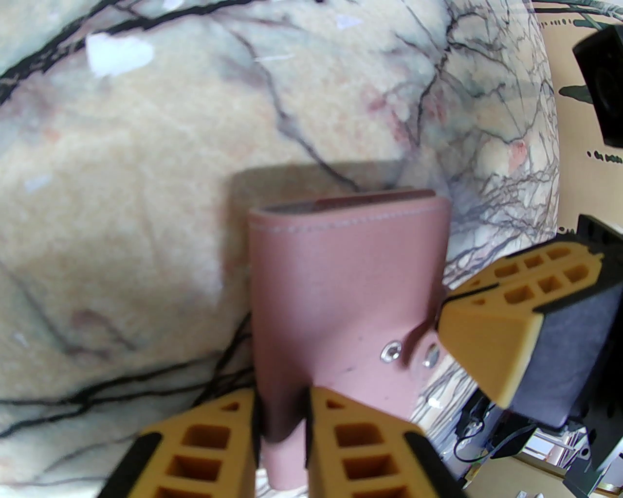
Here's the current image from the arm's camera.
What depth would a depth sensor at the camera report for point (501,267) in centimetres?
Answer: 9.7 centimeters
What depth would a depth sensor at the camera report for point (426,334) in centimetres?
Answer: 10.7 centimeters
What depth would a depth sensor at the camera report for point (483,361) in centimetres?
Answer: 8.2 centimeters
